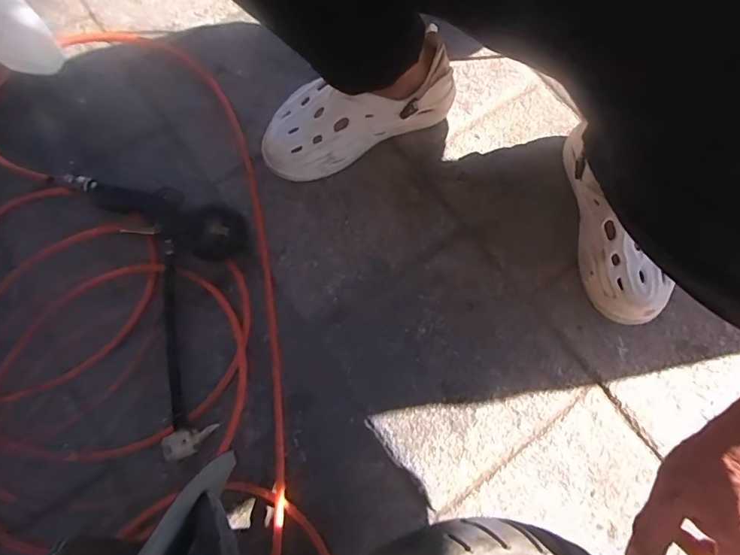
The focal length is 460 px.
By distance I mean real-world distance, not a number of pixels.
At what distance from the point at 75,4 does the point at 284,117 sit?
1.394 ft

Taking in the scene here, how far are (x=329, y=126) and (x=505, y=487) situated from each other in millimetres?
481

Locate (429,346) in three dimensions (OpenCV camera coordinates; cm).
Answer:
(7.4, 8.5, 55.5)

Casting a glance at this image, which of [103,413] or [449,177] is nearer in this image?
[103,413]

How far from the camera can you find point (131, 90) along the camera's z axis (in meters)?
0.684

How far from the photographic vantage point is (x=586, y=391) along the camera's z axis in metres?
0.534

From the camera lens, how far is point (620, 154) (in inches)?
14.17

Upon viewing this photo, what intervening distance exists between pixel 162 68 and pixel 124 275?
1.060 ft

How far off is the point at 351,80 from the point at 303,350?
0.316 m

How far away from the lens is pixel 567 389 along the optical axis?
21.02 inches

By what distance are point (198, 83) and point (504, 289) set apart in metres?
0.531

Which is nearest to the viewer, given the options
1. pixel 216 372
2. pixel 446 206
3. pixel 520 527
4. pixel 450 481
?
pixel 520 527

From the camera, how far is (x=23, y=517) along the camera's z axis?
492 mm

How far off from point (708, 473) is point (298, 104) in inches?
23.00

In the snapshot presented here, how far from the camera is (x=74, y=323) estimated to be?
0.571m

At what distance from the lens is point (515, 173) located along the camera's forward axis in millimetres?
642

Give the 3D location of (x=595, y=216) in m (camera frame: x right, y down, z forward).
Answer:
(0.278, -0.074, 0.539)

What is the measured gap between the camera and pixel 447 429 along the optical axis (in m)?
0.523

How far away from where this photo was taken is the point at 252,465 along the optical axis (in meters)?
0.512

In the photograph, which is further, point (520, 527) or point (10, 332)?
point (10, 332)

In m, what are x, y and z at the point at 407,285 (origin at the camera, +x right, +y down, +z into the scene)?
(0.050, 0.010, 0.586)

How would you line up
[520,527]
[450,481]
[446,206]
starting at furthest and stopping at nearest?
[446,206] > [450,481] > [520,527]
